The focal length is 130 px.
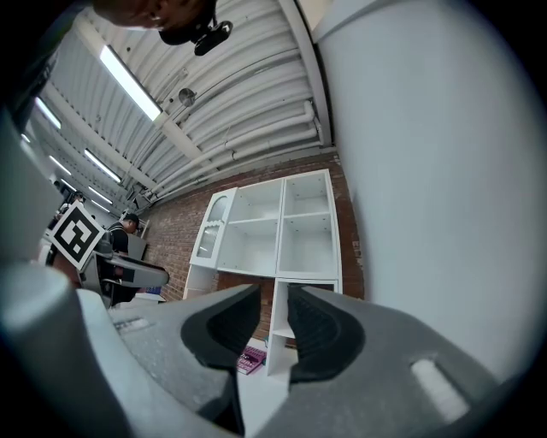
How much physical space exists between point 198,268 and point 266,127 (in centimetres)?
141.6

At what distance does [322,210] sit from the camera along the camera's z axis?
0.92 m

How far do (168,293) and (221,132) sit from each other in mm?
2265

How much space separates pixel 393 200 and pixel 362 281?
0.58m

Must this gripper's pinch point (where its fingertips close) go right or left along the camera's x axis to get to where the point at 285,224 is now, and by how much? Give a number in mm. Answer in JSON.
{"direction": "right", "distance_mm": 75}

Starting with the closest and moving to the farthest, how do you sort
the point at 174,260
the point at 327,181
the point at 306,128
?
the point at 327,181 < the point at 306,128 < the point at 174,260

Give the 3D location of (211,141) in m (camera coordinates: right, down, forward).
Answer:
(-0.968, -1.166, 1.695)

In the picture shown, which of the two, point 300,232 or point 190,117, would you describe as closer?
point 300,232

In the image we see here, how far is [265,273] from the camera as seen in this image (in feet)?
2.02

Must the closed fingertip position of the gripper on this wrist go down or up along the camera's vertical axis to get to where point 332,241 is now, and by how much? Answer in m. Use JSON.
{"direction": "down", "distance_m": 0.104}

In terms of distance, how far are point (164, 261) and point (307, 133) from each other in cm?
246.8

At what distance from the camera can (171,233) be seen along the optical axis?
68.58 inches

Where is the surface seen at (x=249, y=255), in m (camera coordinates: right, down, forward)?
(-0.191, 0.297, 0.969)

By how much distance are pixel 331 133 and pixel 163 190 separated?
3.17 metres

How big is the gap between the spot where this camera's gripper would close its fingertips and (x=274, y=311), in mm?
549

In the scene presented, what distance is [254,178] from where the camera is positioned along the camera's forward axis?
1.56m

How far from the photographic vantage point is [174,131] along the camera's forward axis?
1362mm

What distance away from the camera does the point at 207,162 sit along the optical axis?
1649mm

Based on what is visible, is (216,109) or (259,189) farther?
(216,109)

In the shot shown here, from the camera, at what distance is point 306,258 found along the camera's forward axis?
79.4 cm

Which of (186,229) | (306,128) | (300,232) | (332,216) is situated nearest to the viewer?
(332,216)

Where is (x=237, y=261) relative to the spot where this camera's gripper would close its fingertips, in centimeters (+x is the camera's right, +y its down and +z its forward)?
(-27.4, 27.9, 81.3)

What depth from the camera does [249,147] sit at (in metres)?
1.41

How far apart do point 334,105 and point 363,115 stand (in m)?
0.71

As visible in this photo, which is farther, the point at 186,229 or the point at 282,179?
the point at 186,229

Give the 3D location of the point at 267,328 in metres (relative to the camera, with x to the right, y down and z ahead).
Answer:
(-0.045, 0.765, 0.725)

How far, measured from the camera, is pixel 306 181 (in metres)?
0.86
